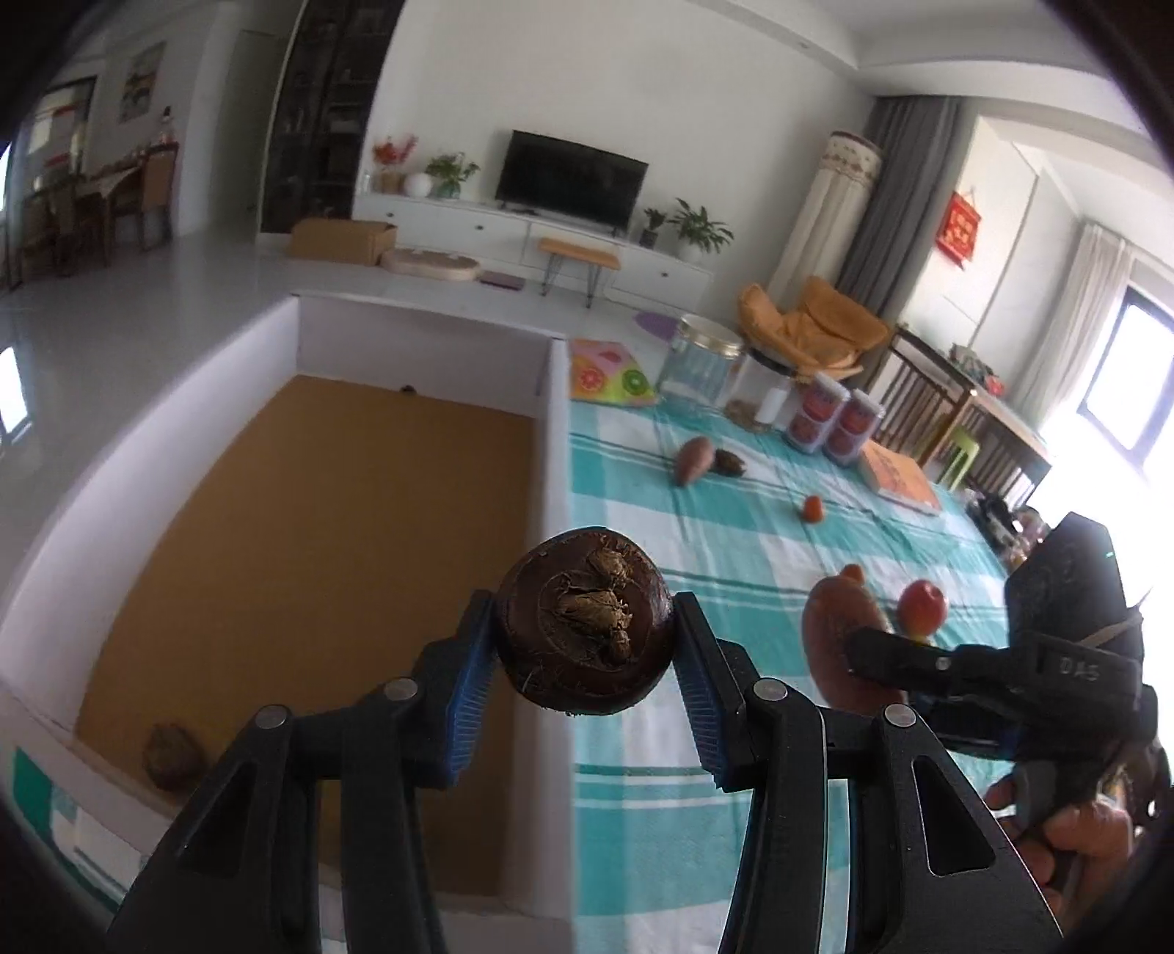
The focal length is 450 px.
**Question:** From this photo, how wide is the dark fruit @ (585, 607)? I need it in centimetres.
**Answer:** 4.1

**Question:** quick check: the red apple @ (923, 604) or the white sideboard @ (650, 279) closer to cam?
**Answer:** red apple

**Question:** What's the depth of the dark fruit @ (585, 607) in this frame? I need it in centimetres.
**Answer:** 9.7

